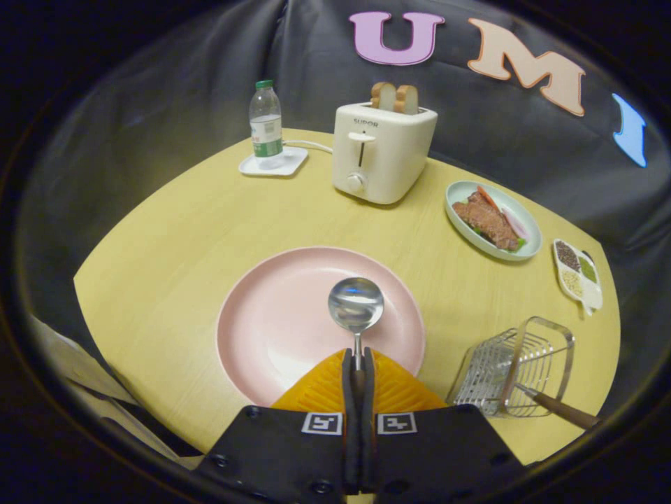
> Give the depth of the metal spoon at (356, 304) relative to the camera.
0.169 m
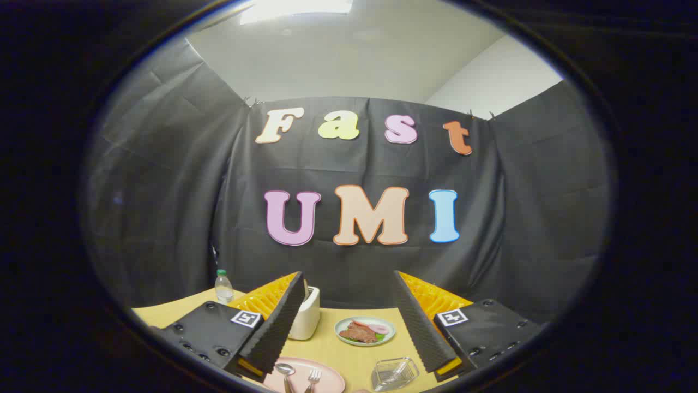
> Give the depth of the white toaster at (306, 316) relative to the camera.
0.377 m
